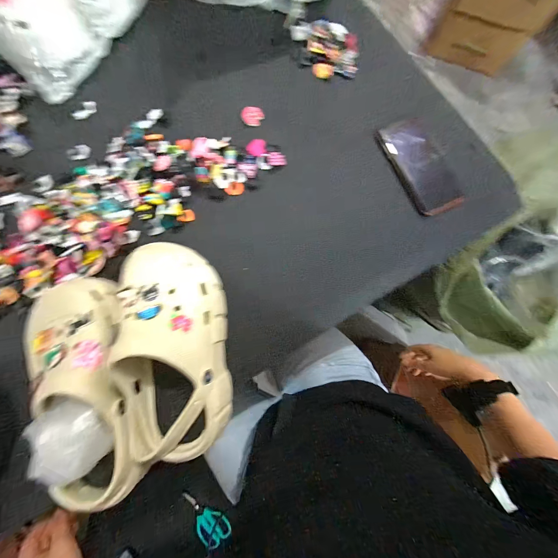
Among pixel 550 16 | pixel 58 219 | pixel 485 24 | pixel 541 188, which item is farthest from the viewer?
pixel 485 24

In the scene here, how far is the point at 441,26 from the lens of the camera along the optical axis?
1233 mm

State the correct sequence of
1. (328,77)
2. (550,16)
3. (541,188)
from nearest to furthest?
(328,77) → (541,188) → (550,16)

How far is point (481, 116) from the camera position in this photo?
125.3 cm

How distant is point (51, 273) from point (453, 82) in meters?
1.817

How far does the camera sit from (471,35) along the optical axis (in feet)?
3.770

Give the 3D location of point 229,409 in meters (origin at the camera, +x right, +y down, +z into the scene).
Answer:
(-0.066, 0.174, 0.328)

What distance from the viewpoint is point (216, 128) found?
0.472 m

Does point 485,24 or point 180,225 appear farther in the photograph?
point 485,24

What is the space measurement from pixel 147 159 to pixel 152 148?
2.5 cm

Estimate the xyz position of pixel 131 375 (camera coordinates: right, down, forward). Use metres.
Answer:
(-0.167, 0.109, 0.279)

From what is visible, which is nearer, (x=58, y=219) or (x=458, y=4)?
(x=58, y=219)

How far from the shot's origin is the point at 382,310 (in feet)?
3.777

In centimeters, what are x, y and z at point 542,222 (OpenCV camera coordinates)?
(57.6, -12.4, 53.9)

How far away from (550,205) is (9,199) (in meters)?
1.022

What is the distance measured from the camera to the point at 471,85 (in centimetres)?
121.6

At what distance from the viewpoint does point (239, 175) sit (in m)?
0.401

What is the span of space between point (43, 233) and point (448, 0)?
1949 mm

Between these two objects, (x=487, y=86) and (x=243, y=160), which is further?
(x=487, y=86)

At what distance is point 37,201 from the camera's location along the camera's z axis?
0.409 m

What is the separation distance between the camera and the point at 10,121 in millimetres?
425

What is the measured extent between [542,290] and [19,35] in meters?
1.094

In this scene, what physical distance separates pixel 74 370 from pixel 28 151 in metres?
0.421
